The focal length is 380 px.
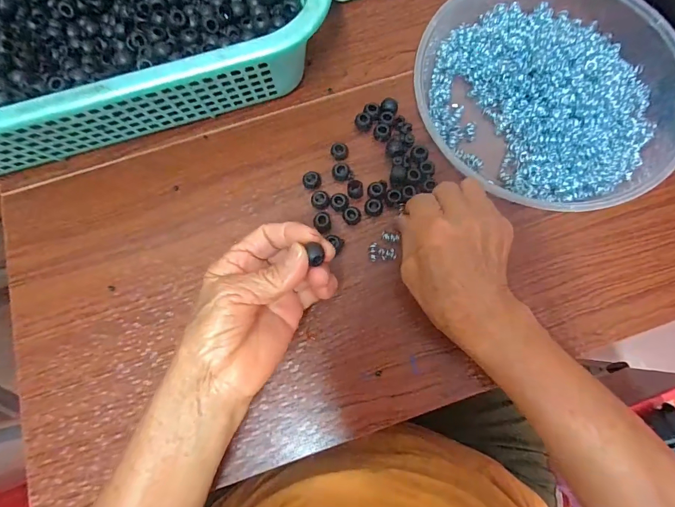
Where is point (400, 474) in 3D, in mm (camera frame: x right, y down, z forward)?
(49, 169, 298)

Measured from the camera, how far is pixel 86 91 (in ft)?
0.81

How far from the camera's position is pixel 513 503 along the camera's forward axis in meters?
0.33

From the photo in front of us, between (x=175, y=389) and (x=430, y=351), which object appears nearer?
(x=175, y=389)

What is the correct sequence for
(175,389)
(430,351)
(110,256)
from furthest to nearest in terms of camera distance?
(110,256) > (430,351) > (175,389)

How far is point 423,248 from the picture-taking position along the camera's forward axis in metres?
0.25

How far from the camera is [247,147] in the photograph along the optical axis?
0.35 meters

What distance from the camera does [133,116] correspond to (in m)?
0.31

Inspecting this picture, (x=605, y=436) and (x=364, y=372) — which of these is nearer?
(x=605, y=436)

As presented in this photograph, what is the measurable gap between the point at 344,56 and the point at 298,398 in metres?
0.31

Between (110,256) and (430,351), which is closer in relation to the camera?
(430,351)

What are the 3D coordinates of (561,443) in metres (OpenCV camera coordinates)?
(0.144, 0.121, 0.243)

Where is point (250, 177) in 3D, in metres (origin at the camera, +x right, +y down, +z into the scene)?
(-0.078, -0.069, 0.341)

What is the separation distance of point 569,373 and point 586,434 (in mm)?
36

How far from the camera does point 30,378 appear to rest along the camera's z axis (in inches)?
12.33

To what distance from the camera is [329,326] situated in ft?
1.01

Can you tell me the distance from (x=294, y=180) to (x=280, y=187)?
0.049ft

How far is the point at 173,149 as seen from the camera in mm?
344

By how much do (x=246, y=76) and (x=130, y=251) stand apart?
174 mm

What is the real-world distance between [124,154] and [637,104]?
0.46 metres

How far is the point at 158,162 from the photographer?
13.35 inches

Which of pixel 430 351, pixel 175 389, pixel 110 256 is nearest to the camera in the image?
pixel 175 389

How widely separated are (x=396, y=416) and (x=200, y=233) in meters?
0.22
